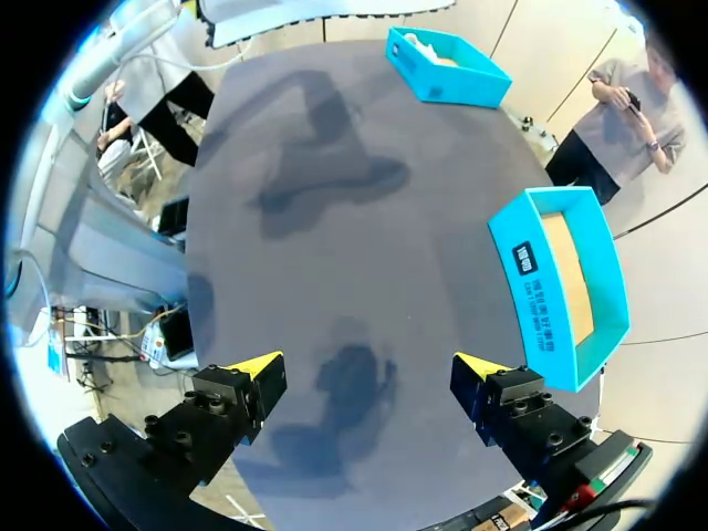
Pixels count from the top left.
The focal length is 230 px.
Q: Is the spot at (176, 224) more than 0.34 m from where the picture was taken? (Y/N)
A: Y
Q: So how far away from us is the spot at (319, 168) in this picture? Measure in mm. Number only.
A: 448
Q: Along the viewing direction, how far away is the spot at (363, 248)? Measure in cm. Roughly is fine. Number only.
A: 41
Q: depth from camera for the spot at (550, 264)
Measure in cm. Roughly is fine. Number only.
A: 30
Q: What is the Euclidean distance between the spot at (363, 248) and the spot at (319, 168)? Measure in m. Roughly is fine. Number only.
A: 0.20
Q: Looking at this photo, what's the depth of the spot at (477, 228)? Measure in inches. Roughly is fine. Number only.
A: 17
